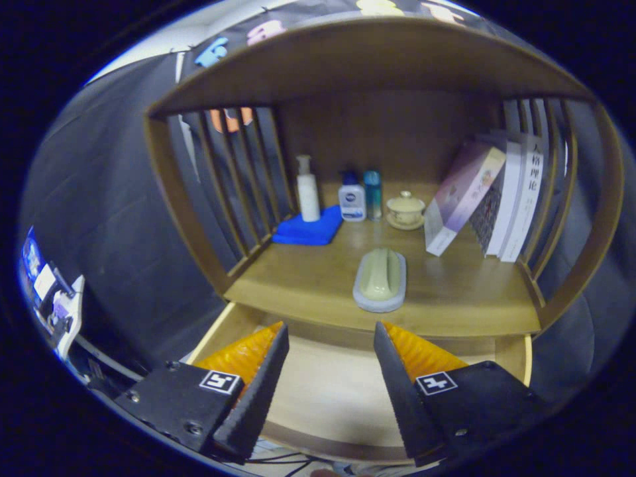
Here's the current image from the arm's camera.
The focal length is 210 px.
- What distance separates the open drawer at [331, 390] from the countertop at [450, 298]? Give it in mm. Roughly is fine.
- 259 millimeters
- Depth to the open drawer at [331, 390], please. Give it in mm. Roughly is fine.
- 264 millimeters
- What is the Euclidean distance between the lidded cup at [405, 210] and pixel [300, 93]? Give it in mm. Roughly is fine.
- 378 millimeters
